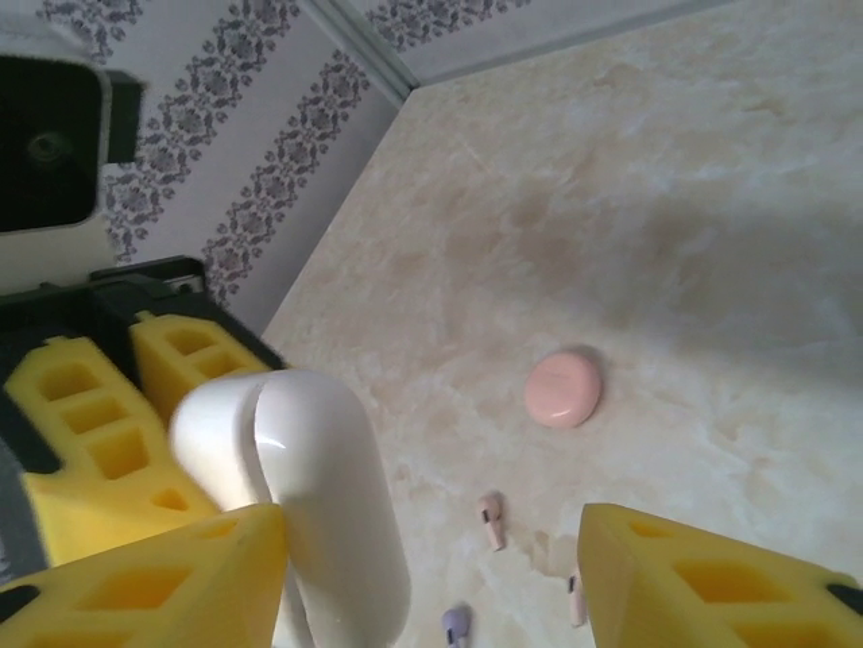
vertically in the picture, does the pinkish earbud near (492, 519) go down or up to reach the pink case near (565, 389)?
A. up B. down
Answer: A
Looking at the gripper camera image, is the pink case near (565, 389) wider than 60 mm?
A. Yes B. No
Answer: B
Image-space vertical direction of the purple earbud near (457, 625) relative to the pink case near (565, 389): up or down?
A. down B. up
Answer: A
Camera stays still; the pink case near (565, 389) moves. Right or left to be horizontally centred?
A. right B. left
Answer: B
